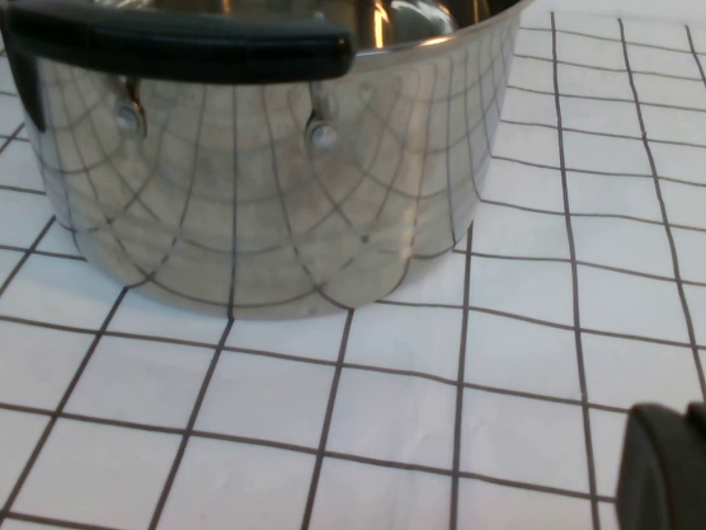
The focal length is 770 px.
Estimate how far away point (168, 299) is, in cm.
31.4
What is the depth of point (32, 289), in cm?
32.0
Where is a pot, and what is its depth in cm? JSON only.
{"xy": [264, 108], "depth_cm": 23.7}
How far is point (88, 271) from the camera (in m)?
0.329
